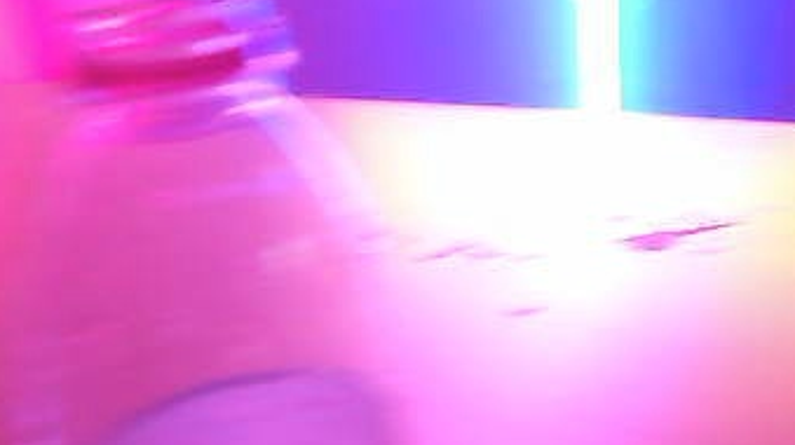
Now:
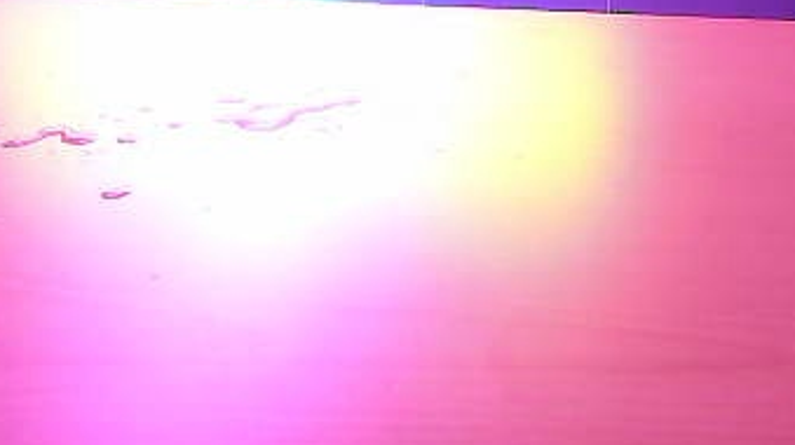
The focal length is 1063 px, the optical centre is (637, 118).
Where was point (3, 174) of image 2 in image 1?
[421, 287]
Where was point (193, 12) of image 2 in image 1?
[567, 130]
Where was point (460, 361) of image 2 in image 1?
out of view
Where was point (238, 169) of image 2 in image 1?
[627, 291]
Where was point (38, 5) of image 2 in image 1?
[434, 122]
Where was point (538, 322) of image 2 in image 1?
out of view
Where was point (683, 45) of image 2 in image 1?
out of view
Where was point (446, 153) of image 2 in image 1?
out of view
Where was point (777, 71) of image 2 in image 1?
out of view
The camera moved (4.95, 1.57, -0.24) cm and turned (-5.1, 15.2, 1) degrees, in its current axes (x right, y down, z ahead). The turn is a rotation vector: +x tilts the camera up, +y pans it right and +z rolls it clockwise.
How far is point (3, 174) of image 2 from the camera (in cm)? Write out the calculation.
In image 1: (421, 287)
Lens distortion: small
Corrected for the turn = (421, 287) rotated by (5.1, -15.2, -1) degrees = (109, 209)
Parallax in x = 109 − 3 = 106 px
Pixels from centre = 109 − 637 = -528 px
Depth = (focal length × move right − pixels from centre × move ahead) / parallax = (1063 × 4.95 − (-528) × (-0.24)) / 106 = (5261.85 − 126.72) / 106 = 5135.13 / 106 = 48.4 cm
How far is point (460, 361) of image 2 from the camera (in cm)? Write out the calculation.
In image 1: out of view, so can't triangulate
Estimated depth ≈ 38.5 cm
